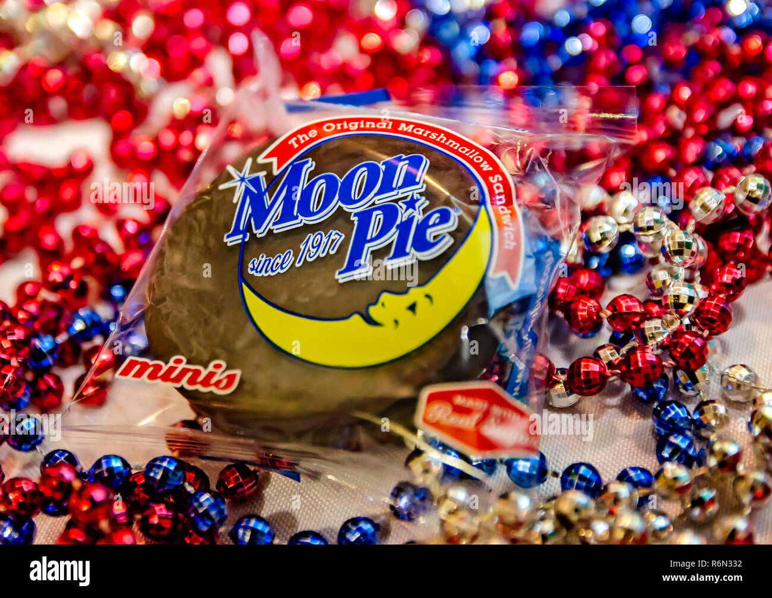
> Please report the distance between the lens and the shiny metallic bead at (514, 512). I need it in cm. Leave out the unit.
17.2
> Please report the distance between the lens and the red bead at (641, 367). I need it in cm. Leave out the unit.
18.2
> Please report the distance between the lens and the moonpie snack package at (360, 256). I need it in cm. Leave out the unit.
17.6
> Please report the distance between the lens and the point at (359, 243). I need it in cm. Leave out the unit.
17.6
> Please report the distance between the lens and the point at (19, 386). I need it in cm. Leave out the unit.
18.8
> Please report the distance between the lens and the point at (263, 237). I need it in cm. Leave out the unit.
17.9
